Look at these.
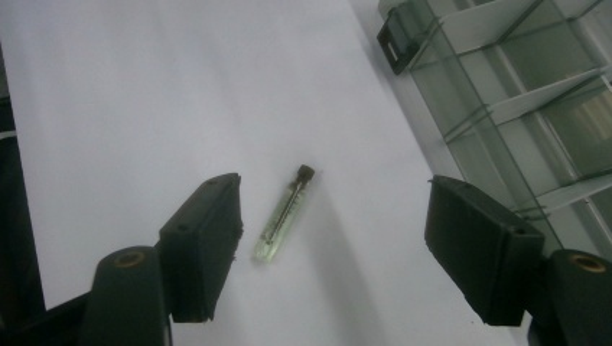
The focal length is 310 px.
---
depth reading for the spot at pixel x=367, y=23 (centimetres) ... 19.4
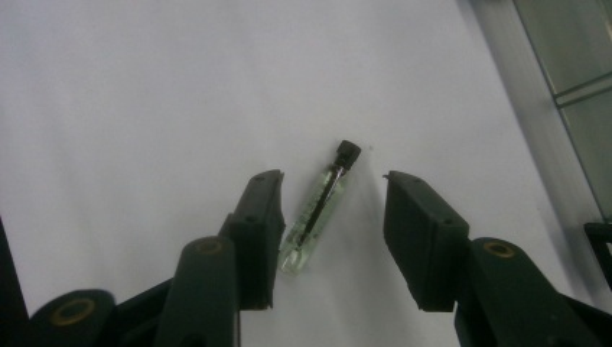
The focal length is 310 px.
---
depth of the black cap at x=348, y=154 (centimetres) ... 11.6
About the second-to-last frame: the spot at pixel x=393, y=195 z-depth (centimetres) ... 16.7
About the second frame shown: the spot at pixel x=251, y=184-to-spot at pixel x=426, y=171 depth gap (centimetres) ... 3.2
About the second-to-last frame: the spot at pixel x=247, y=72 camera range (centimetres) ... 18.1
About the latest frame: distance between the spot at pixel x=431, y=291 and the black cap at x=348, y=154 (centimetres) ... 5.7
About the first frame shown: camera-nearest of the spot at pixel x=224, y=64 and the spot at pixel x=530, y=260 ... spot at pixel x=530, y=260
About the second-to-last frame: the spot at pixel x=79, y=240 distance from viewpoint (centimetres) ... 15.2
